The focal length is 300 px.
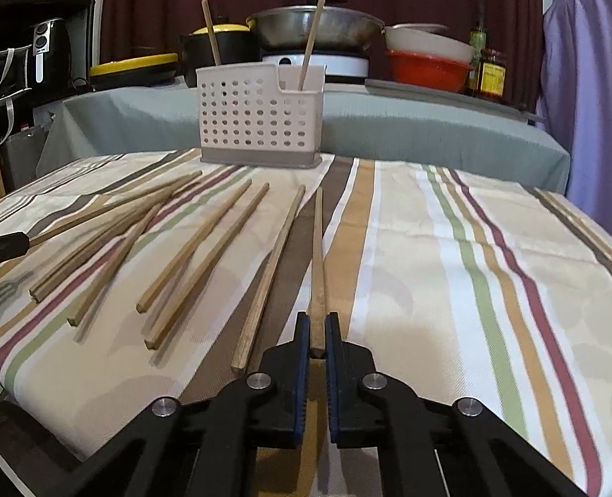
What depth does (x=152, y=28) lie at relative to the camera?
910 millimetres

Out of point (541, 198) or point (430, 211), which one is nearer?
point (430, 211)

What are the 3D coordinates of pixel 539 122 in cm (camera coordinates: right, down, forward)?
(51.2, -28.1, 48.2)

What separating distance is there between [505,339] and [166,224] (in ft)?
0.888

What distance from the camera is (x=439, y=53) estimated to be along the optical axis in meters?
0.489

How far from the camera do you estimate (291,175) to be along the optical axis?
0.377 meters

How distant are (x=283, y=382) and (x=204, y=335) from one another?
0.266 ft

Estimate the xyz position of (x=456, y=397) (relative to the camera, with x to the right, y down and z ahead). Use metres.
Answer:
(0.067, 0.067, 0.113)

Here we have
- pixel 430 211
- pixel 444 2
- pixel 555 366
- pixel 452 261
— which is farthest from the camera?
pixel 444 2

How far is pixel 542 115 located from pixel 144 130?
42.67 inches

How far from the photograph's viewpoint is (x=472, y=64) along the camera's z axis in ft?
1.706

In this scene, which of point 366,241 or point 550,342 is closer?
point 550,342

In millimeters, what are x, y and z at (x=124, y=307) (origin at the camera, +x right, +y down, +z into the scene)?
(-110, 36, 158)

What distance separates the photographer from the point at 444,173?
1.366ft

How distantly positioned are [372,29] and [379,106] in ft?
0.710

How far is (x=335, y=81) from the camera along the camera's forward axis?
1.905 ft

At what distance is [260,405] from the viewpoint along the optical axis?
0.070 meters

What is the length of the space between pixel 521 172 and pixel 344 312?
518mm

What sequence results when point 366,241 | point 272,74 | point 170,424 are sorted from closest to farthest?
1. point 170,424
2. point 366,241
3. point 272,74

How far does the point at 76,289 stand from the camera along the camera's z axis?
0.547 ft

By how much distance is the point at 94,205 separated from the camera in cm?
29.4

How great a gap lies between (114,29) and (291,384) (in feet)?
4.970

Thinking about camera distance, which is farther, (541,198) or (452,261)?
(541,198)
